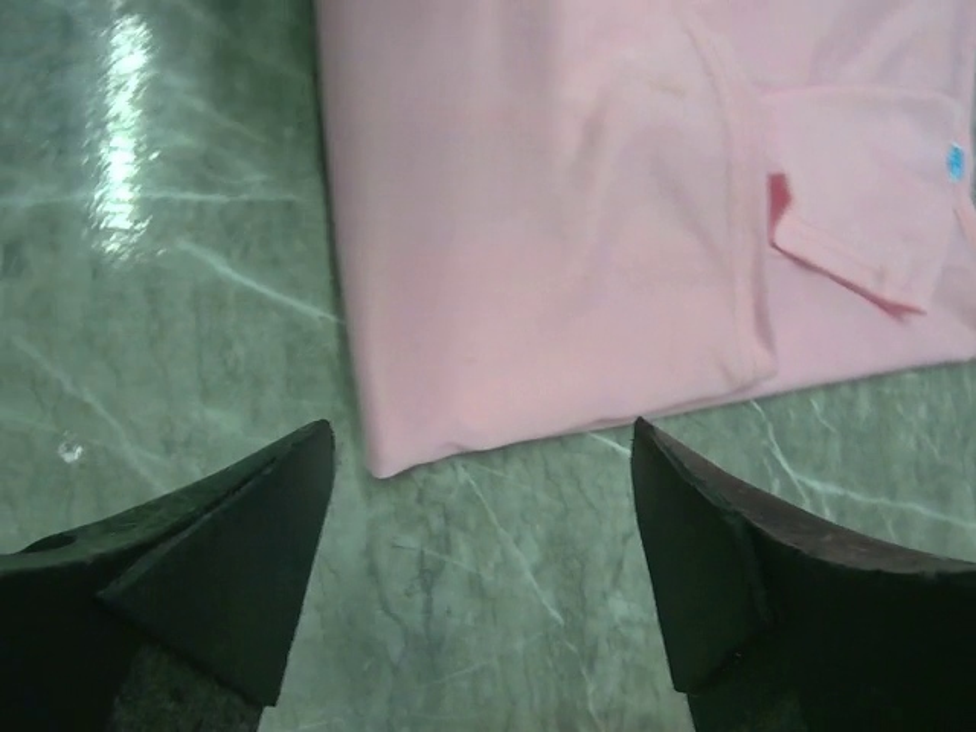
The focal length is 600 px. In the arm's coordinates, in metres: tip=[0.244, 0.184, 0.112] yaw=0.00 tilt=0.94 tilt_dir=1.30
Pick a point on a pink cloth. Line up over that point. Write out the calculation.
Pink cloth: pixel (557, 168)
Spot straight below the gripper: (408, 413)
Error right in the picture ≈ 0.067 m
Error up in the picture ≈ 0.106 m
Picture right, in the arm's axes = (cos(yaw), sin(yaw)) = (cos(0.00), sin(0.00)) = (1.000, 0.000)
Picture up, in the arm's axes = (-sin(yaw), cos(yaw)) = (0.000, 1.000)
Move = error right × picture right + error up × picture up = 0.067 × (1.000, 0.000) + 0.106 × (0.000, 1.000) = (0.067, 0.106) m
New position = tip + move = (0.244, 0.184) + (0.067, 0.106) = (0.311, 0.290) m
Length of the move = √(0.067² + 0.106²) = 0.125 m
Lined up before the move (within 0.02 m)? 0.125 ≥ 0.02, so no
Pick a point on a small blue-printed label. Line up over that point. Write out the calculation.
Small blue-printed label: pixel (953, 168)
Spot straight below the gripper: (408, 413)
Error right in the picture ≈ 0.327 m
Error up in the picture ≈ 0.138 m
Picture right, in the arm's axes = (cos(yaw), sin(yaw)) = (cos(0.00), sin(0.00)) = (1.000, 0.000)
Picture up, in the arm's axes = (-sin(yaw), cos(yaw)) = (0.000, 1.000)
Move = error right × picture right + error up × picture up = 0.327 × (1.000, 0.000) + 0.138 × (0.000, 1.000) = (0.327, 0.138) m
New position = tip + move = (0.244, 0.184) + (0.327, 0.138) = (0.571, 0.322) m
Length of the move = √(0.327² + 0.138²) = 0.355 m
Lined up before the move (within 0.02 m)? 0.355 ≥ 0.02, so no
